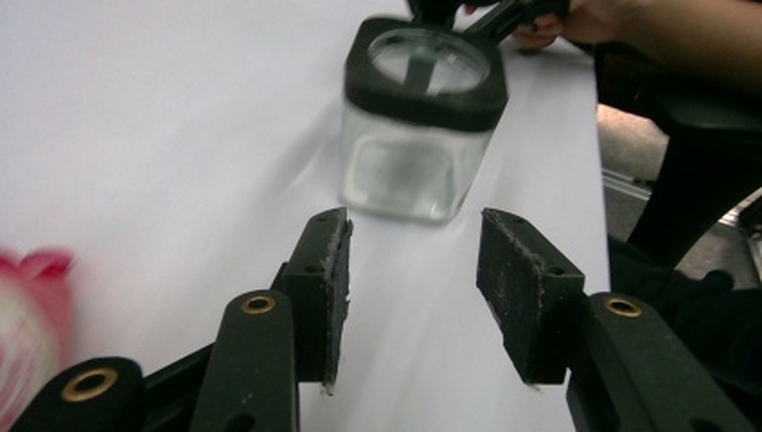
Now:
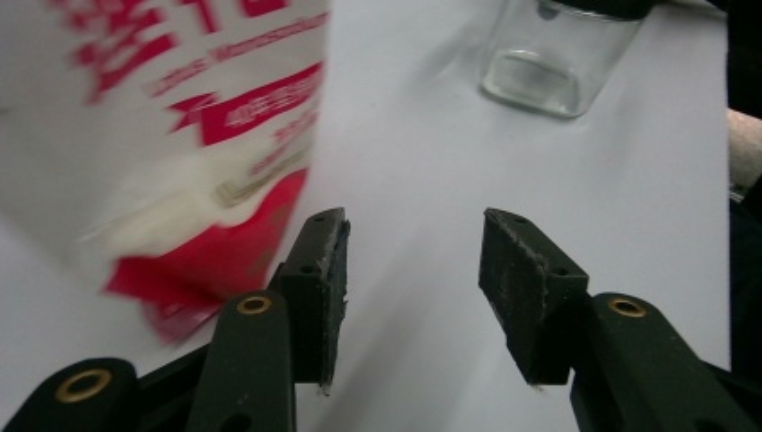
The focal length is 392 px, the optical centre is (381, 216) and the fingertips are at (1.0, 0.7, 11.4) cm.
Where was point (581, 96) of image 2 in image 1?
[456, 188]
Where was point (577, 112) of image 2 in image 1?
[450, 214]
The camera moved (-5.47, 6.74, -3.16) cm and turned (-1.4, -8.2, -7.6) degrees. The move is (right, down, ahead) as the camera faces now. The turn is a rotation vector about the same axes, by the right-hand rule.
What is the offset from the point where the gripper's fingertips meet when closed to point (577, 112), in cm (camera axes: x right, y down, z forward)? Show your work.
In image 1: (450, 214)
Lens distortion: small
Without the rotation = (450, 214) rotated by (1.4, 8.2, 7.6) degrees = (510, 217)
Shift in y = 217 - 112 = 105 px
Pixels from centre = 217 - 216 = 1 px
Depth = (focal length * move down - pixels from centre * move ahead) / shift = (392 * 6.74 - 1 * (-3.16)) / 105 = (2642.08 - (-3.16)) / 105 = 2645.24 / 105 = 25.2 cm
Right of the camera ≈ 12.8 cm
Down from the camera ≈ -6.7 cm
From the fingertips = (right, down, depth) - fingertips = (12.8, -6.7, 25.2) - (1.0, 0.7, 11.4) = (11.8, -7.4, 13.8) cm
Between the fingers? no
